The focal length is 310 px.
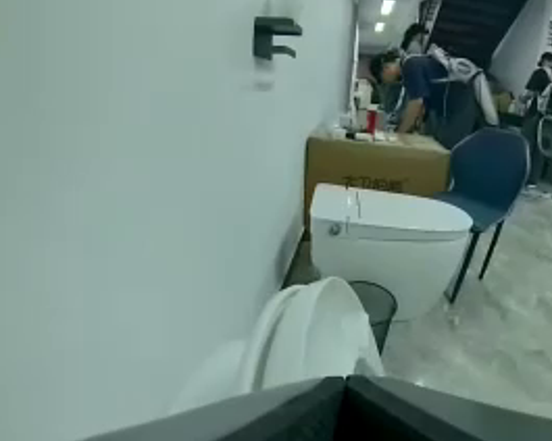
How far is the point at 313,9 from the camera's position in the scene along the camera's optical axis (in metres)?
1.408

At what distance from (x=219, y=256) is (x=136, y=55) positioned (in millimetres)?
466

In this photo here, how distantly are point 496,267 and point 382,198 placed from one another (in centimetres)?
98.6

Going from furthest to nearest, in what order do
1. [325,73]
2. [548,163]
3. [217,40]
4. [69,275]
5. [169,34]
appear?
1. [548,163]
2. [325,73]
3. [217,40]
4. [169,34]
5. [69,275]

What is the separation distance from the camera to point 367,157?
163.6 cm

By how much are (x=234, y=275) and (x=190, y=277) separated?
0.247 m

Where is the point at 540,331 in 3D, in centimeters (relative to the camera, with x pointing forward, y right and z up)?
(108.0, 119.4, -53.4)

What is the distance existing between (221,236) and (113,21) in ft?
1.621

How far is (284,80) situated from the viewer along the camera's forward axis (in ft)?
3.626

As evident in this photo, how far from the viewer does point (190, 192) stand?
1.908 feet

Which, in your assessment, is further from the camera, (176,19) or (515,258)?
(515,258)

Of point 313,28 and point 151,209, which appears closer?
point 151,209

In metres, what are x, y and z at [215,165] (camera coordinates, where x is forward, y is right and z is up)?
(0.669, -0.128, 0.115)

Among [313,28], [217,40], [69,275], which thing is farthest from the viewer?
[313,28]

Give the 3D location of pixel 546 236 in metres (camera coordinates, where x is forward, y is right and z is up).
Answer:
(1.910, 2.121, -0.129)

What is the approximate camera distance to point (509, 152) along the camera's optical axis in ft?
4.245

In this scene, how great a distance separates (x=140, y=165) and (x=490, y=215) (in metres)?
1.474

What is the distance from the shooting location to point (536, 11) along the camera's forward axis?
287.0cm

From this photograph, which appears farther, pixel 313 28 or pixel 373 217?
pixel 313 28

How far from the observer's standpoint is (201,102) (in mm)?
571

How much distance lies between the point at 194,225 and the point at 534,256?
2.158m

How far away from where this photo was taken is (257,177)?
957 mm

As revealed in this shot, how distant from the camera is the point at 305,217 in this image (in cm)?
183.9
